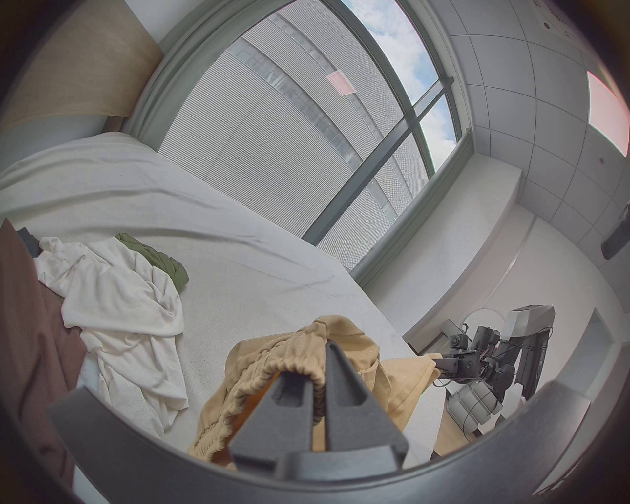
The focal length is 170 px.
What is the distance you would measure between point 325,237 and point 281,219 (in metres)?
0.455

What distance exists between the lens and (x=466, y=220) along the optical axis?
162.1 centimetres

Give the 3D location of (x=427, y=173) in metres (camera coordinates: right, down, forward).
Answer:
(1.415, -0.994, 1.783)

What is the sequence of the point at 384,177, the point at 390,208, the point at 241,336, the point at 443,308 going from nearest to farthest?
the point at 241,336 → the point at 384,177 → the point at 390,208 → the point at 443,308

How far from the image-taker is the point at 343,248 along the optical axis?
5.729ft

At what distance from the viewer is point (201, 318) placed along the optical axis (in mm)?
266

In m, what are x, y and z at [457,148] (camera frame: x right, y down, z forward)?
(1.806, -1.326, 1.540)

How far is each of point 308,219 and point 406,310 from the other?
58.66 inches

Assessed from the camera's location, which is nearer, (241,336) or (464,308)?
(241,336)

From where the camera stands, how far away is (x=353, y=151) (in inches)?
51.77

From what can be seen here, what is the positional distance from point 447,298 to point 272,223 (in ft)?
8.170

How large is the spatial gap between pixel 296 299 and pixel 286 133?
1.086 m

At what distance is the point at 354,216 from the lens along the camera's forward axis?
1.578 m

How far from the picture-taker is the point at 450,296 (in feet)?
6.519

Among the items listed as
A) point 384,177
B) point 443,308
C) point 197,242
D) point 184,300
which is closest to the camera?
point 184,300

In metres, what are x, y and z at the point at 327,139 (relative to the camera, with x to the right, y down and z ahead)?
(0.101, -0.870, 1.166)

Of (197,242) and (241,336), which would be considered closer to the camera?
(241,336)

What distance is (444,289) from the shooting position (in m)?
1.590

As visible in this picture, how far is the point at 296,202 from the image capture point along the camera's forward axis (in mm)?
1351

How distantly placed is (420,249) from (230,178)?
2104mm

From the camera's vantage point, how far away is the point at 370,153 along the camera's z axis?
1400 millimetres

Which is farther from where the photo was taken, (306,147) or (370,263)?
(370,263)

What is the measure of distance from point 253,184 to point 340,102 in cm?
91.3
